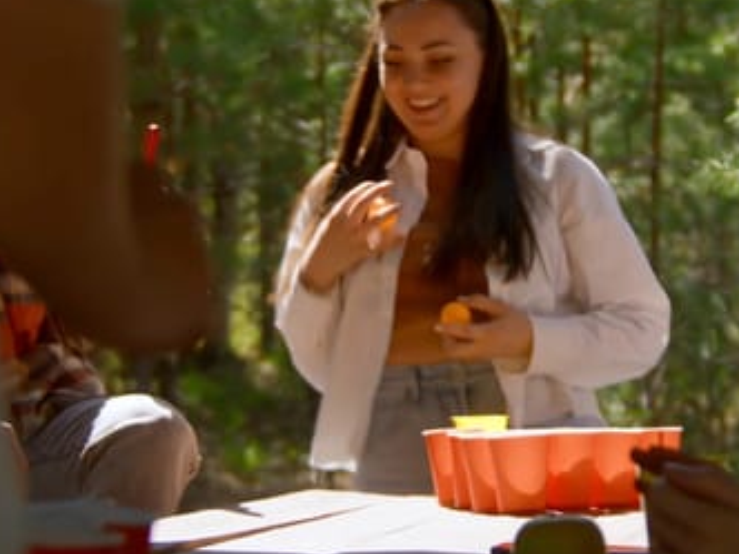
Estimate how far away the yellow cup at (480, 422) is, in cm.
314.1
